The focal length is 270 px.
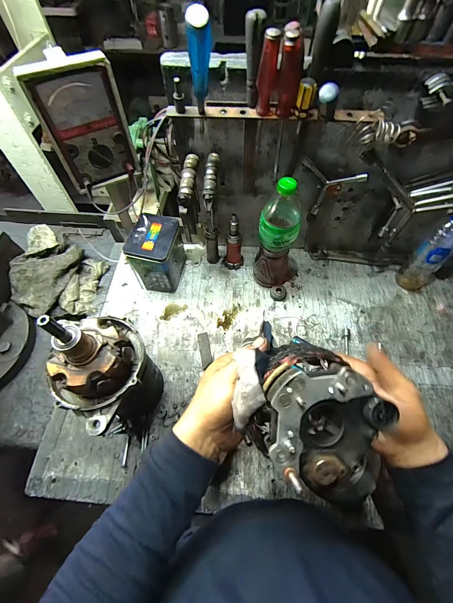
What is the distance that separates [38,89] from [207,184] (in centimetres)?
26.1

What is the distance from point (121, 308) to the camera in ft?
2.13

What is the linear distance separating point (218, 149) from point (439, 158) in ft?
1.29

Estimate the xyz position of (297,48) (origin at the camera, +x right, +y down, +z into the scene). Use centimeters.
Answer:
(8.8, -31.6, 33.7)

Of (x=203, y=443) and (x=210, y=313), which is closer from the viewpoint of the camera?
(x=203, y=443)

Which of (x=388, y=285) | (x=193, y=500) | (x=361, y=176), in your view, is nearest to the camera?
(x=193, y=500)

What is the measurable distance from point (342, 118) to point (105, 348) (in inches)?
18.99

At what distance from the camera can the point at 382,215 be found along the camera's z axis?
0.60m

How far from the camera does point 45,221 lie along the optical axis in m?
0.81

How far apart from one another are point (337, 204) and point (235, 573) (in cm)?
62.4

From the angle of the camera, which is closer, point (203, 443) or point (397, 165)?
point (203, 443)

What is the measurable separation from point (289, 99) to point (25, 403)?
29.06 inches

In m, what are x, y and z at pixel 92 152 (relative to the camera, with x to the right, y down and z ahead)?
(-0.228, -0.253, 0.459)

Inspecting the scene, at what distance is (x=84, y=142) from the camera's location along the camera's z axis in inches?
17.41

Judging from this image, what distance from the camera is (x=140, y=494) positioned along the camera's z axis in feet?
0.88

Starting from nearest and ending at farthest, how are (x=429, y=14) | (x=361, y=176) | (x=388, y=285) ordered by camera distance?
(x=429, y=14) → (x=361, y=176) → (x=388, y=285)

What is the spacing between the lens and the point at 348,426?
0.26 meters

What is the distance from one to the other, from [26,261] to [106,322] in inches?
16.00

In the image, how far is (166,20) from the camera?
188.9 centimetres

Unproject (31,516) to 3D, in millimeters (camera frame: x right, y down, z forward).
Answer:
(-780, 861, 1080)

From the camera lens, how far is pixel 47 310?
2.060 ft

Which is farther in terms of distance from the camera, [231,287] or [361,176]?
[231,287]

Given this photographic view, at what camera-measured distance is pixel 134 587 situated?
249 mm
